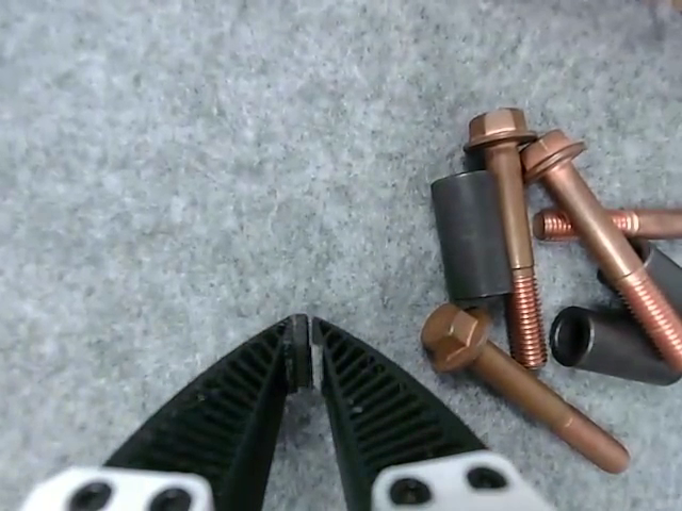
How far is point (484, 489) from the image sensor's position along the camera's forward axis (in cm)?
7.7

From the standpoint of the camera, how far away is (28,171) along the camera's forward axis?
11.5 centimetres

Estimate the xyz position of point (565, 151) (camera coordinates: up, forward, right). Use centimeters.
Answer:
(2.6, 12.8, 6.2)

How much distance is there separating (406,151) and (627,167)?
0.070m

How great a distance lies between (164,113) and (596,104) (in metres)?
0.126

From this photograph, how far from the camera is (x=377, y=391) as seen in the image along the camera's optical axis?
9.8 cm

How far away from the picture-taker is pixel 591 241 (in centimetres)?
13.1

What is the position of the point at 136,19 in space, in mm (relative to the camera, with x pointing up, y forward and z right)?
(58, 123, -48)

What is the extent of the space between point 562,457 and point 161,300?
11.6cm

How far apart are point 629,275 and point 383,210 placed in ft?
0.216

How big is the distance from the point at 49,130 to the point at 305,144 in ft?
0.203

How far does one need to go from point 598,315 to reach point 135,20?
14.3 cm

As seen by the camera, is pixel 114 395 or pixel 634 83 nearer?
pixel 114 395

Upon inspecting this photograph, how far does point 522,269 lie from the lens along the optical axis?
0.421 ft

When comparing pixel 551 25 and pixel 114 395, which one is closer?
pixel 114 395

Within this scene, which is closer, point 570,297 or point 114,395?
point 114,395

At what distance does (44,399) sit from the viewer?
11.1cm

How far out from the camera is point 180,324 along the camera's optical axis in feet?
0.391

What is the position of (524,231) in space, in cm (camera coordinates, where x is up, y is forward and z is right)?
(0.5, 12.9, 5.2)

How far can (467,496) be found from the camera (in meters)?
0.073

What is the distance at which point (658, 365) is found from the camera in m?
0.131
